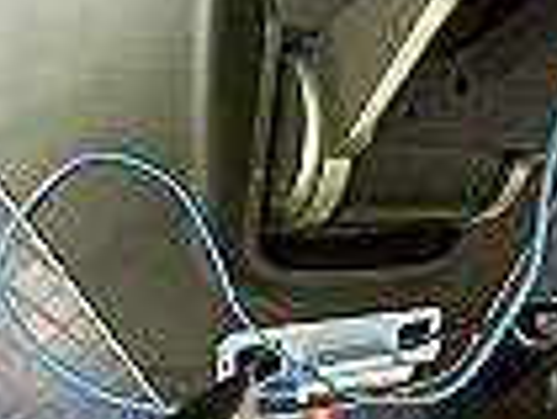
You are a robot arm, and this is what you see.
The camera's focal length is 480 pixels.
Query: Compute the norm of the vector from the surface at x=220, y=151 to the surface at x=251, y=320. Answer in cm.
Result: Measured point to point, the surface at x=220, y=151 and the surface at x=251, y=320 are 13 cm apart.
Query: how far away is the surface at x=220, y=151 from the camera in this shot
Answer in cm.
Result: The surface at x=220, y=151 has a depth from the camera of 33 cm.
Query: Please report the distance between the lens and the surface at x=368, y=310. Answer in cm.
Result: The surface at x=368, y=310 has a depth from the camera of 41 cm.
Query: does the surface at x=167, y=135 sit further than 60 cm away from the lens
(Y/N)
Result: N.
